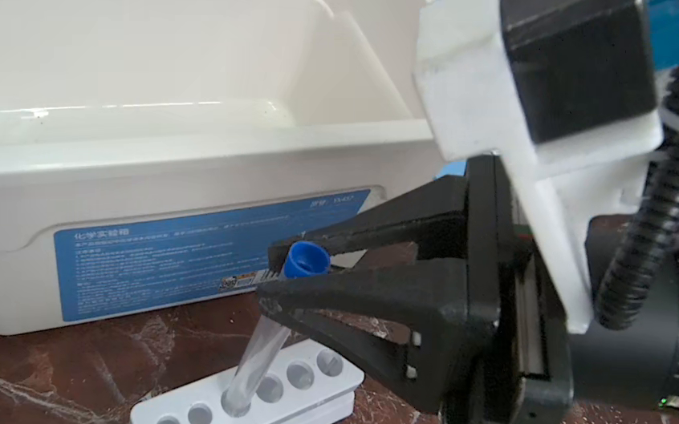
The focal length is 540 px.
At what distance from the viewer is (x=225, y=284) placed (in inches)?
14.14

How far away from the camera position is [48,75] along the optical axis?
0.40 metres

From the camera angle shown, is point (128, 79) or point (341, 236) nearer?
point (341, 236)

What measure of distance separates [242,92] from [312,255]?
0.33 metres

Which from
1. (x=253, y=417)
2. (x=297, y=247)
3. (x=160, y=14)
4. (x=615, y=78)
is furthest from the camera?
(x=160, y=14)

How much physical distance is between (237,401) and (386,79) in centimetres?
23.9

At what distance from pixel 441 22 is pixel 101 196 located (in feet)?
0.54

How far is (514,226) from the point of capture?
0.19m

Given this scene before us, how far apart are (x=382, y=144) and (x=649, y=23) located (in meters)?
0.15

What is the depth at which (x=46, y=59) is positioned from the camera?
0.40 meters

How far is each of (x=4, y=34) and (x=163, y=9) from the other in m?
0.11

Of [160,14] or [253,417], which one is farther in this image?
[160,14]

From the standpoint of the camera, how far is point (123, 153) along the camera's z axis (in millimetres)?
210

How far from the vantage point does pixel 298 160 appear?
0.26 m

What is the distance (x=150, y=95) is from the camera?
0.46 metres

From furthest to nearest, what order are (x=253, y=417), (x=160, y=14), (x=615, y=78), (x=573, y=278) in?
(x=160, y=14), (x=253, y=417), (x=573, y=278), (x=615, y=78)

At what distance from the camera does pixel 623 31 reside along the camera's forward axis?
118 millimetres

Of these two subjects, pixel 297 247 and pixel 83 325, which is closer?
pixel 297 247

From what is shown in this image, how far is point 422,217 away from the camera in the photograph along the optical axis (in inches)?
7.77

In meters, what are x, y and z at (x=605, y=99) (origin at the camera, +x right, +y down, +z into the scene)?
(0.056, -0.022, 0.128)

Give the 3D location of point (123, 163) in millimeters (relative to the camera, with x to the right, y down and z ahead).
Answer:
(-87, -18, 208)

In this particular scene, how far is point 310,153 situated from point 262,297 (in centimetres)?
7.8

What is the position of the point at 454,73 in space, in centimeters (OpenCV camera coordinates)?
(2.4, -2.8, 12.8)
